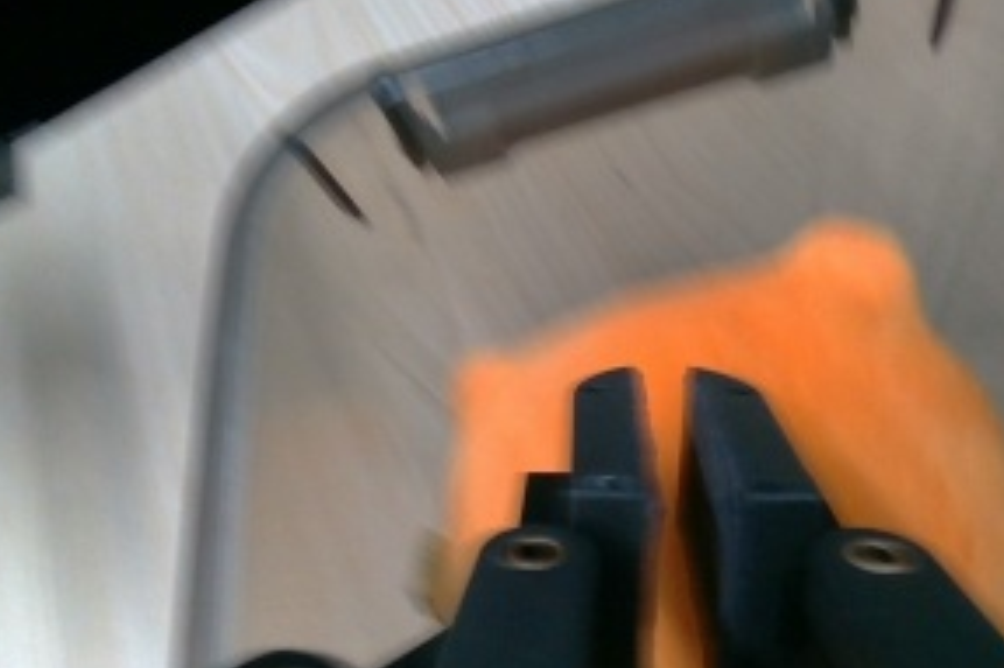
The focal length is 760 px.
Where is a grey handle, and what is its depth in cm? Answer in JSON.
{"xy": [750, 15], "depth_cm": 15.4}
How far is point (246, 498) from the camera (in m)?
0.120
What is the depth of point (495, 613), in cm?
6.2
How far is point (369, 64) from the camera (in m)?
0.361
